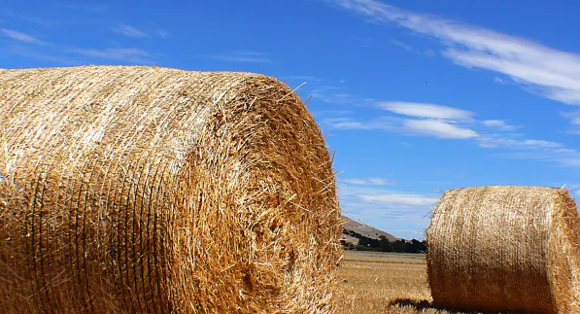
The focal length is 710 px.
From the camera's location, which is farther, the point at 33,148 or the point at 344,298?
the point at 344,298

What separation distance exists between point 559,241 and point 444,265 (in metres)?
1.55

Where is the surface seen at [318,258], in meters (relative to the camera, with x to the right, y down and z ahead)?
(0.28, 0.99, 6.94)

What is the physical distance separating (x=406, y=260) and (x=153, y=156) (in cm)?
2848

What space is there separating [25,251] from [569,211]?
880cm

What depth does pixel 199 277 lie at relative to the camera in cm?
471

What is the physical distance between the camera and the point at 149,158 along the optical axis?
4.57m

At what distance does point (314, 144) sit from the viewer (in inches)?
266

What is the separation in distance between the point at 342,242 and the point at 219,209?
256 centimetres

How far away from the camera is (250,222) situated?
5.60 metres

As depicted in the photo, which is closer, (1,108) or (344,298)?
(1,108)

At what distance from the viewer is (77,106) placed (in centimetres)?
517

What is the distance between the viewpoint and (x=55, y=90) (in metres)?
5.41

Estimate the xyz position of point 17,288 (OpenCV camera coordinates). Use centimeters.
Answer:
(-184, 89, 475)

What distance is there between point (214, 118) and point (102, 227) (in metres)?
1.09

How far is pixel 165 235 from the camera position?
4.37m

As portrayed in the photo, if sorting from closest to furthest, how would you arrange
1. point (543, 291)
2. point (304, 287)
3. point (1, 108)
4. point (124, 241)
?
point (124, 241)
point (1, 108)
point (304, 287)
point (543, 291)

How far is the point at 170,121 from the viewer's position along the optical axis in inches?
190

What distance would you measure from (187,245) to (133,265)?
358 millimetres

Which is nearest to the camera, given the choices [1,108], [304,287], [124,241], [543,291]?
[124,241]

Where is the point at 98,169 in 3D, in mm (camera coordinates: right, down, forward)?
(-1253, 83, 4621)

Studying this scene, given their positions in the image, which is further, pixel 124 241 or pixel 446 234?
pixel 446 234

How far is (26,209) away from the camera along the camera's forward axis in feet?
15.3
